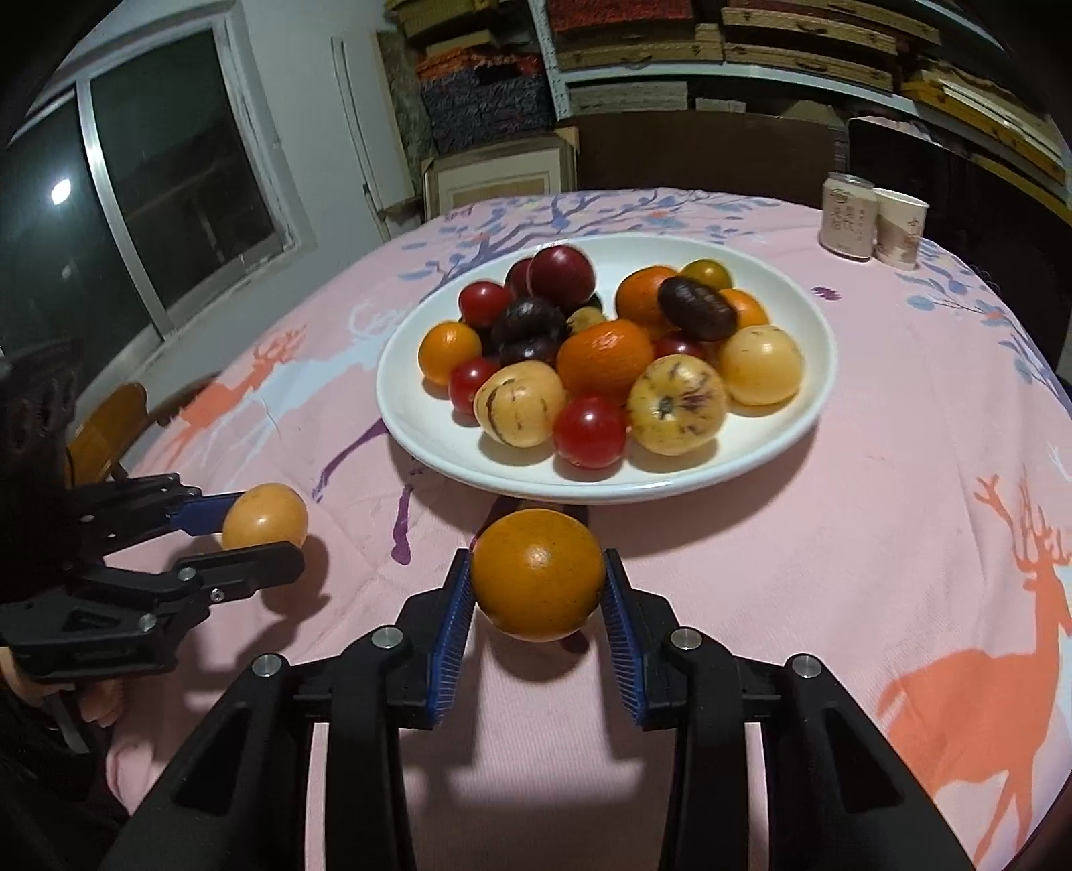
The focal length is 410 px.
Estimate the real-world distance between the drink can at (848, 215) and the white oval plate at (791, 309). 24.3 centimetres
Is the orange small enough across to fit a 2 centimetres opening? No
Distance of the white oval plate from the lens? 20.2 centimetres
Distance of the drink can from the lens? 27.8 centimetres
